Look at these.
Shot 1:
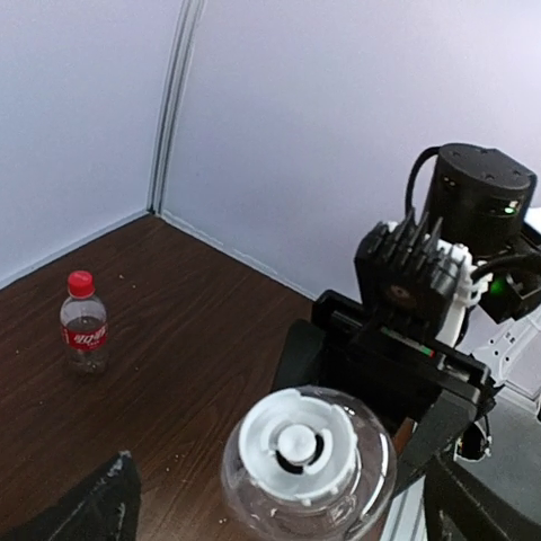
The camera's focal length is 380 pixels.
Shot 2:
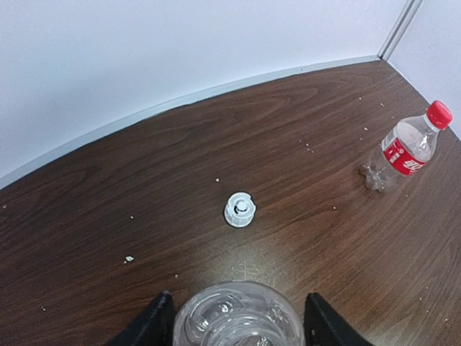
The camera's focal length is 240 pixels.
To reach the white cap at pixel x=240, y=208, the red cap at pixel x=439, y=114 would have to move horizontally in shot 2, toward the left.
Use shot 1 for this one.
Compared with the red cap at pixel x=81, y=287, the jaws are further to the right in the image.
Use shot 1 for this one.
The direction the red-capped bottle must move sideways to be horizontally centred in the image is right.
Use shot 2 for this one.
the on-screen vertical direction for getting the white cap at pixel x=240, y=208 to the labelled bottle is up
